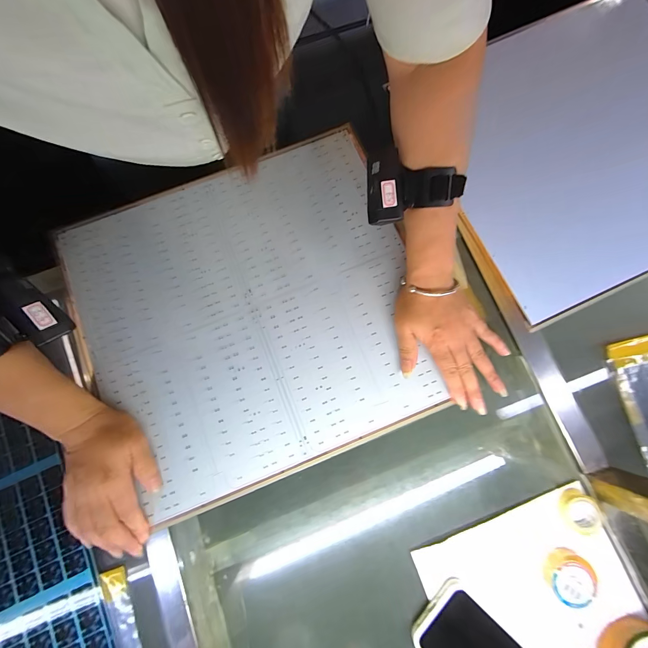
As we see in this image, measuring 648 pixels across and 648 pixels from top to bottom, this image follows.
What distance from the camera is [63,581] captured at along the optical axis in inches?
12.87

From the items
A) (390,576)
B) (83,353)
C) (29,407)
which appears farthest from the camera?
(83,353)

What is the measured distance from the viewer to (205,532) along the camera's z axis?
33.8 cm

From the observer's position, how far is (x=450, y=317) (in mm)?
344

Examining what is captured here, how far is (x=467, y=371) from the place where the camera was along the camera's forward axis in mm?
345

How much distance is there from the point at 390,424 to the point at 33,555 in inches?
17.38

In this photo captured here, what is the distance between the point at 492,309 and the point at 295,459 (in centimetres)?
31.5

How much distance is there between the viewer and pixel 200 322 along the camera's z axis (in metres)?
0.37

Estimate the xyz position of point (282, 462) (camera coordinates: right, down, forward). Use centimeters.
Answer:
(-5.0, 16.4, 34.2)

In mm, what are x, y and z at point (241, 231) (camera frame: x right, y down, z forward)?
(-114, -128, 399)

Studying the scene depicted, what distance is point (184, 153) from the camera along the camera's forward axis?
320 millimetres

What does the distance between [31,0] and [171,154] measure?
0.17 meters

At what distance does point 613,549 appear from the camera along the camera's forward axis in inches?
12.55

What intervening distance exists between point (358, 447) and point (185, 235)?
36.1 centimetres

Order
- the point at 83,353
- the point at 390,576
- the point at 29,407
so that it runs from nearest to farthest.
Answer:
1. the point at 29,407
2. the point at 390,576
3. the point at 83,353

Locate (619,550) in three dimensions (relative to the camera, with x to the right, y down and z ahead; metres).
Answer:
(0.326, 0.250, 0.318)

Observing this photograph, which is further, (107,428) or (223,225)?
(223,225)

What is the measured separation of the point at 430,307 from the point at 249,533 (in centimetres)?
33.7

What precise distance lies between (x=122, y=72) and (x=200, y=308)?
23.9cm

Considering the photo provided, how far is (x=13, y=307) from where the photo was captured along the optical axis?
268 mm

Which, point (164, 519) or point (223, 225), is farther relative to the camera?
point (223, 225)

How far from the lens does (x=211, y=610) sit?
12.60 inches
